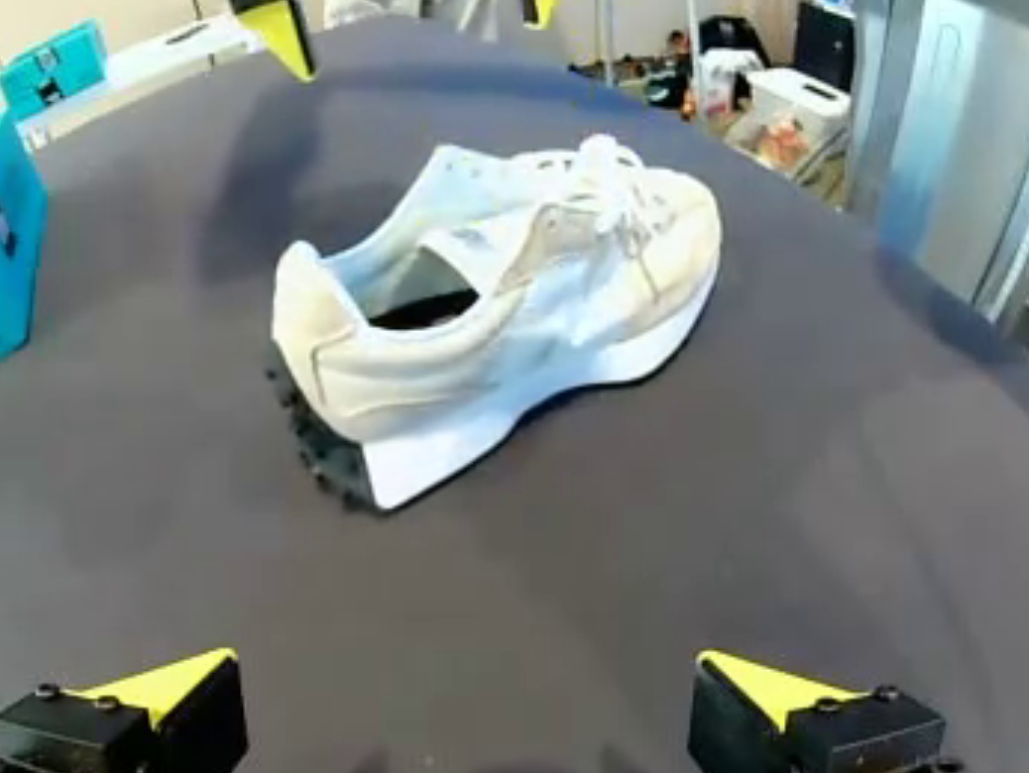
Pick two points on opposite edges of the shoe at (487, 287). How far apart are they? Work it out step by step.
True span ~ 13.0 cm
Opposite edges: (426, 170), (546, 399)
Span in pixels = sqrt((546 - 426)**2 + (399 - 170)**2) = 259 px
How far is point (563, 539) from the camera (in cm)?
28.3
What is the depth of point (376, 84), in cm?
69.7
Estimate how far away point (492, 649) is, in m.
0.252
